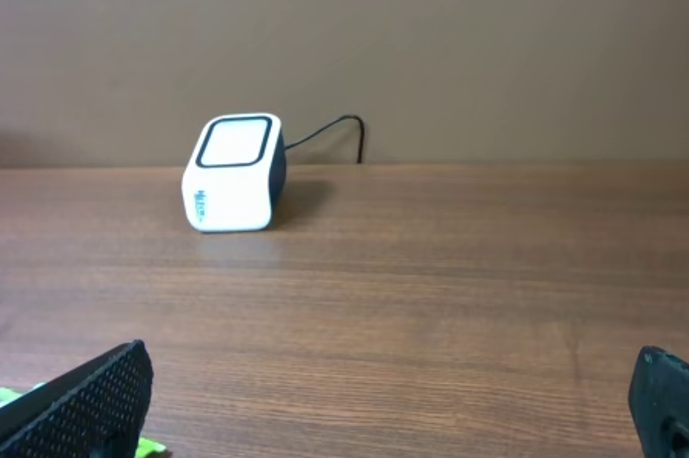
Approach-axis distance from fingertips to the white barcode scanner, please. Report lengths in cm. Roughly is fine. 38
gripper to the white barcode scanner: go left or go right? left
